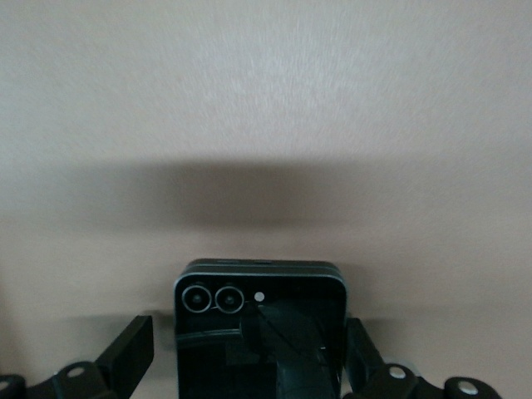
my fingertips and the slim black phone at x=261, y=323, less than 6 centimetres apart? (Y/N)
Y.

